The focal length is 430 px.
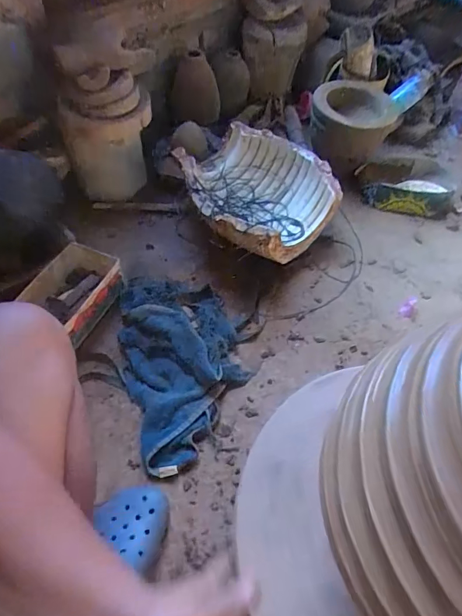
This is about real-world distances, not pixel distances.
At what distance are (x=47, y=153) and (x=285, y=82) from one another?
770 mm

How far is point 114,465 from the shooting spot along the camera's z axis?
0.746 meters

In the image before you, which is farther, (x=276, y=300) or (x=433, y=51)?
(x=433, y=51)

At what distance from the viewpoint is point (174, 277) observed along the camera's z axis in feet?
3.225

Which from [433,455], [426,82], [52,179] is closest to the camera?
[433,455]

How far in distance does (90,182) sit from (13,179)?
6.56 inches

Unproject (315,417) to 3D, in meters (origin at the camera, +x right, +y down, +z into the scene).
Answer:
(0.100, 0.130, 0.509)

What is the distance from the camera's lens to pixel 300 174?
1.044 meters

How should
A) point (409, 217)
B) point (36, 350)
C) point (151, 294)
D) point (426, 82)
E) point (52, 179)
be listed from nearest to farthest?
point (36, 350) < point (151, 294) < point (52, 179) < point (409, 217) < point (426, 82)

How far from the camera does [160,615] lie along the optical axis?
378 mm

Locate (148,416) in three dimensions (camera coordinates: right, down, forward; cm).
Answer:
(-15.0, 19.8, 78.3)

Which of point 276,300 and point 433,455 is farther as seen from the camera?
point 276,300

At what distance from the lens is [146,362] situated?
0.833 metres

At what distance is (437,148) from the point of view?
4.222 ft

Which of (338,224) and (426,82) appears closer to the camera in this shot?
(338,224)

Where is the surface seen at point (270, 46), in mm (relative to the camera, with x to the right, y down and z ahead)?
(107, -714, 1175)

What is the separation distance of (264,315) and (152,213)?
39.6cm

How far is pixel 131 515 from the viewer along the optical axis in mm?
654

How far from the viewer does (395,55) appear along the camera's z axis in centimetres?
122.7

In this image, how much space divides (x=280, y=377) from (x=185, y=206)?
0.505 meters

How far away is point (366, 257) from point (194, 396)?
53.6cm

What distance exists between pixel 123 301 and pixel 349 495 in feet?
2.251

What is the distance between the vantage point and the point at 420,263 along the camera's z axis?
1025 mm
